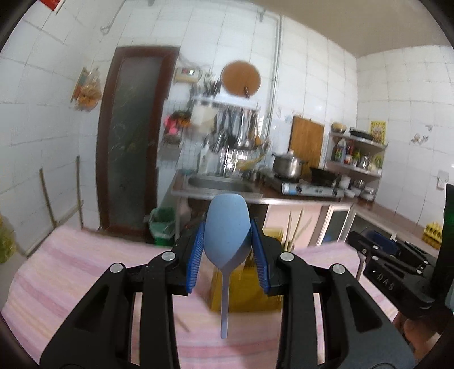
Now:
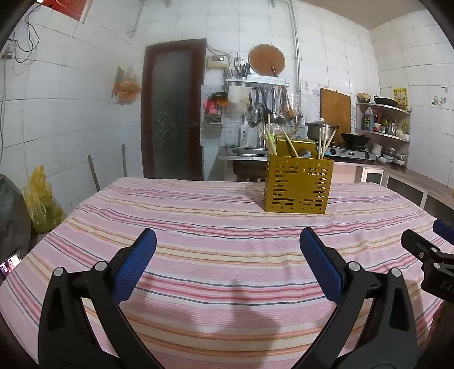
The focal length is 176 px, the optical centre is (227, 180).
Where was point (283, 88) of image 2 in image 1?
[253, 112]
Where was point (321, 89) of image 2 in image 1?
[294, 117]
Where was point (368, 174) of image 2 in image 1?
[333, 212]
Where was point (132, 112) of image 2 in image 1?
[90, 121]
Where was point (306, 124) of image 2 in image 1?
[273, 155]
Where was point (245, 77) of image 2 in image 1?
[214, 96]
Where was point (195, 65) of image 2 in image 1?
[162, 76]
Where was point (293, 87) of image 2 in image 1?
[265, 111]
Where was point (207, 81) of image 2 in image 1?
[172, 95]
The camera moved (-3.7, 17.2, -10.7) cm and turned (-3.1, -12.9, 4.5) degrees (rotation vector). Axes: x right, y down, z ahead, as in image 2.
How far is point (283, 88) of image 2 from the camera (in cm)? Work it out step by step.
Same point in image 1: (253, 112)
Lens distortion: too large to triangulate
Depth by eye ≈ 144.3 cm
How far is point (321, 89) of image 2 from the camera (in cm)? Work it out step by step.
Same point in image 1: (294, 117)
Lens distortion: too large to triangulate
Depth by eye ≈ 146.4 cm
